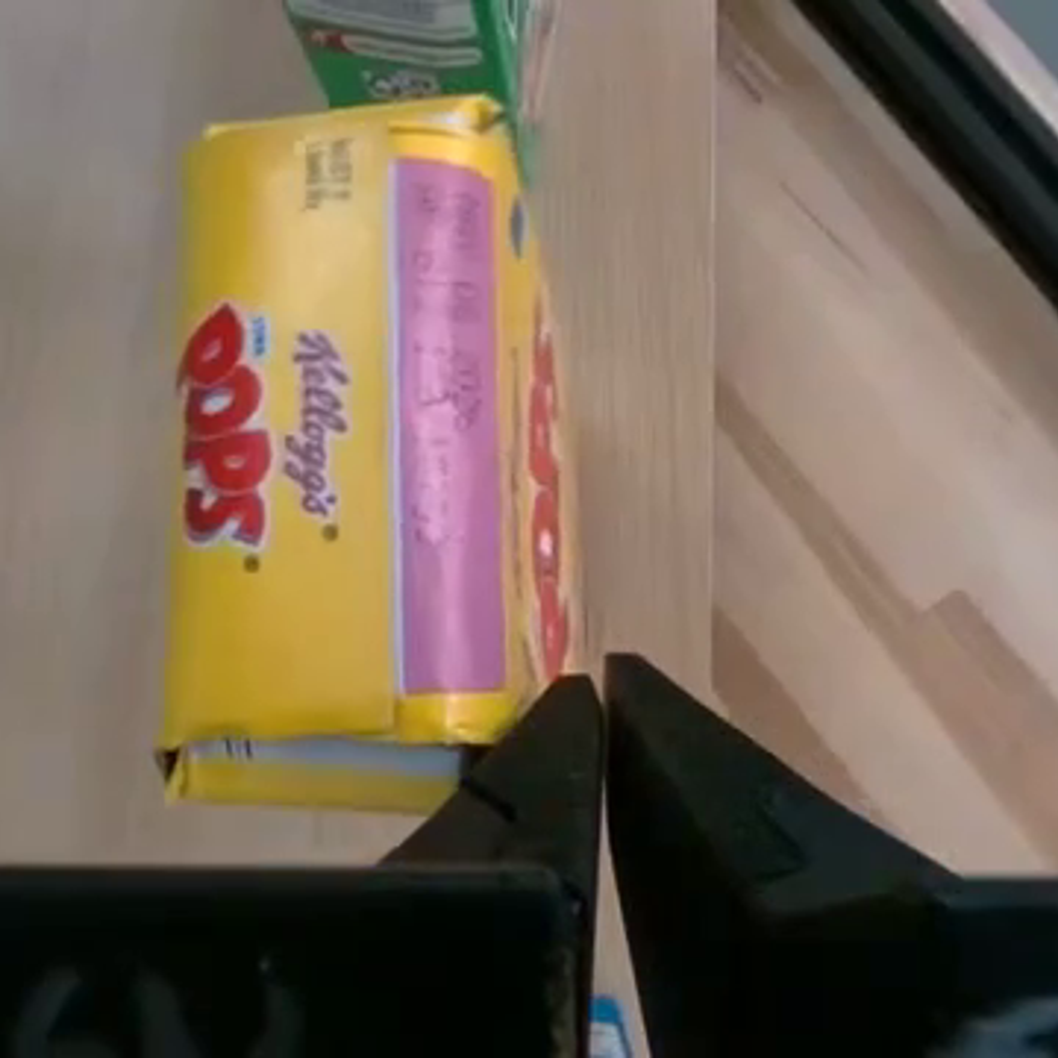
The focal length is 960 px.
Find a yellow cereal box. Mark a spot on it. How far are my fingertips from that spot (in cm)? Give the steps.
Where the fingertips would meet: at (602, 692), depth: about 10.9 cm
Yellow cereal box: at (371, 518), depth: about 9.8 cm
Ahead = object depth - fingertip depth = 9.8 - 10.9 = -1.1 cm
Right of the fingertips: about -2.5 cm
Down from the fingertips: about -2.0 cm
Straight-line distance = sqrt(ahead^2 + right^2 + down^2) = sqrt((-1.1)^2 + (-2.5)^2 + (-2.0)^2) = 3.4 cm
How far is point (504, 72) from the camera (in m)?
0.185
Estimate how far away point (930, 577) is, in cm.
25.2
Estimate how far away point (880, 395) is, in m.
0.260
